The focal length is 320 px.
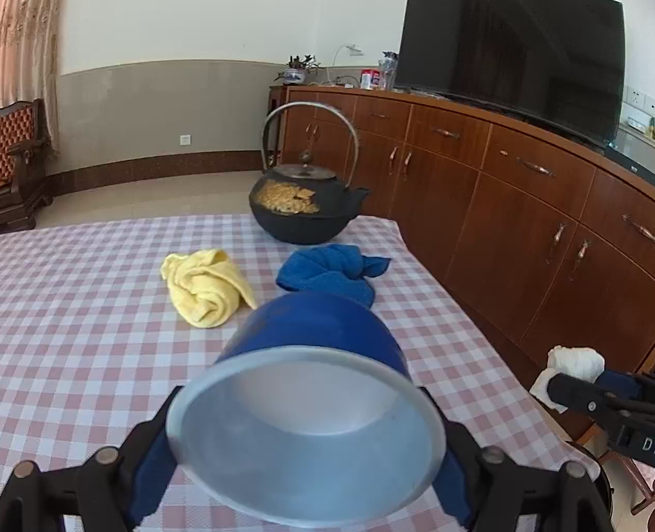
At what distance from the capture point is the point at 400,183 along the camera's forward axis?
1290mm

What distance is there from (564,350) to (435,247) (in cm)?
105.9

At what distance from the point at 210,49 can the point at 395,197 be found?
1.95 meters

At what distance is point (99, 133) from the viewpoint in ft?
5.98

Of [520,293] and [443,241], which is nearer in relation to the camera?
[520,293]

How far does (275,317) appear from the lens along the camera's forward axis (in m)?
0.09

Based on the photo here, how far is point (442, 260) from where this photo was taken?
1.16m

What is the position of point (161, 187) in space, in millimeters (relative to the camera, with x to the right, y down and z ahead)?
(-1190, -606, 2058)

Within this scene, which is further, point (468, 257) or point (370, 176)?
point (370, 176)

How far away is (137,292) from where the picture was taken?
29.7 cm

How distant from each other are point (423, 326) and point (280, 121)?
2204mm

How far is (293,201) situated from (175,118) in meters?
2.33

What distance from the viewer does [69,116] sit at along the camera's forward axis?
5.295 ft

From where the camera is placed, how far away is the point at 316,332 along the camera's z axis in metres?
0.08

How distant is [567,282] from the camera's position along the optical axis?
2.424 feet

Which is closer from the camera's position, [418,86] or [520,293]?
[520,293]

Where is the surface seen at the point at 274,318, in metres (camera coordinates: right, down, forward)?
(-0.015, 0.015, 0.091)

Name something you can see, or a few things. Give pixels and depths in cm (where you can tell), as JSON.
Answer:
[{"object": "yellow cloth", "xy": [206, 290], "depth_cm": 26.3}, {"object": "blue cloth", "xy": [331, 274], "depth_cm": 30.6}, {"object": "blue paper cup", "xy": [323, 332], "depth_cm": 8.0}, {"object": "black iron teapot", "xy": [302, 207], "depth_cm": 38.8}, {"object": "table", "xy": [21, 347]}]
